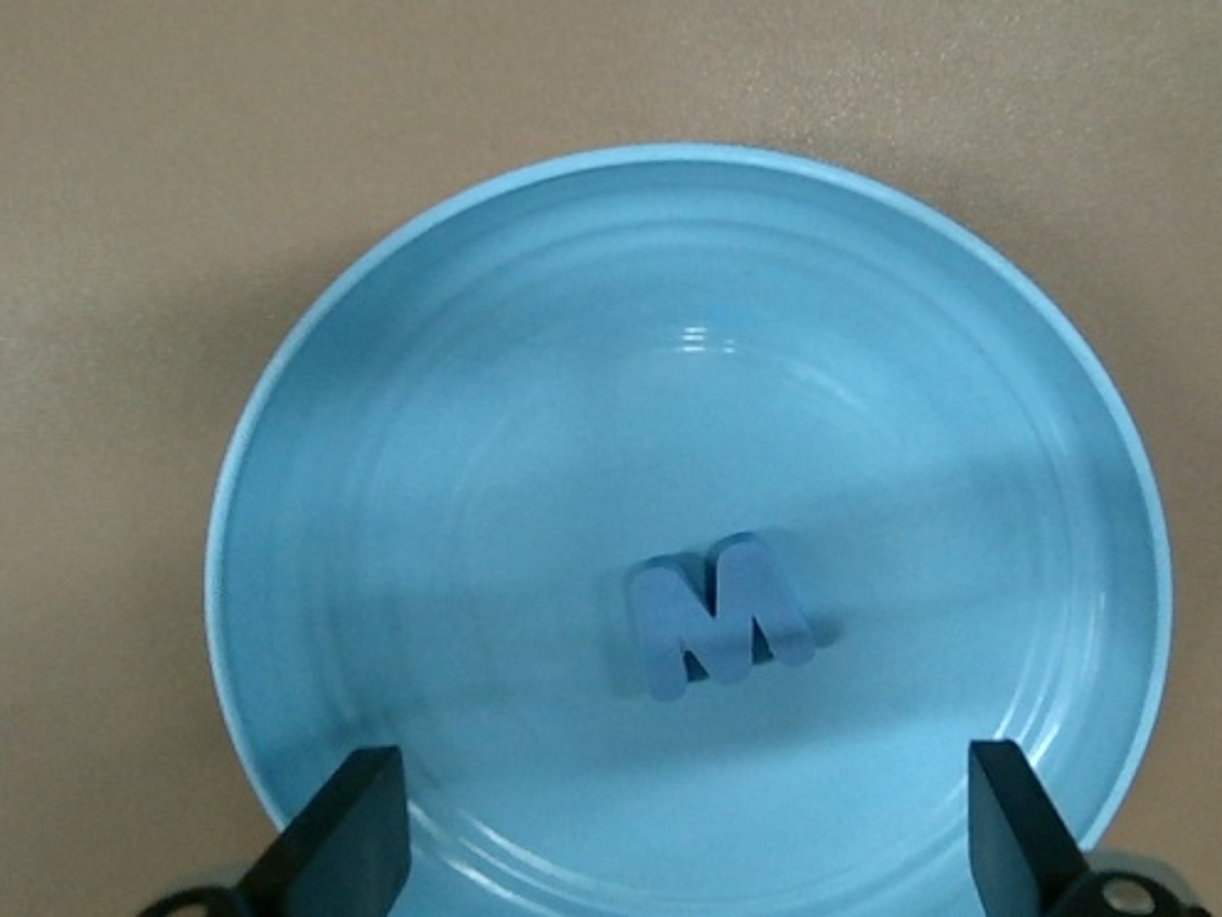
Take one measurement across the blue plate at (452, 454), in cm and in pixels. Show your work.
True span ≈ 19.3 cm
Edge pixels: (205, 570), (1171, 570)
Span in the image = 1171 − 205 = 966 px
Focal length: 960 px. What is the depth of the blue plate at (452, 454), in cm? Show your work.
Depth = focal length × true span ÷ span in the image = 960 × 19.3 ÷ 966 = 19.2 cm
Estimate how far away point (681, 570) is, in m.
0.209
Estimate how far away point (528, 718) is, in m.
0.218
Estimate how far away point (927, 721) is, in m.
0.217
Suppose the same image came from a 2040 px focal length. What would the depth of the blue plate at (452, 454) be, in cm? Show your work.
Depth = focal length × true span ÷ span in the image = 2040 × 19.3 ÷ 966 = 40.8 cm
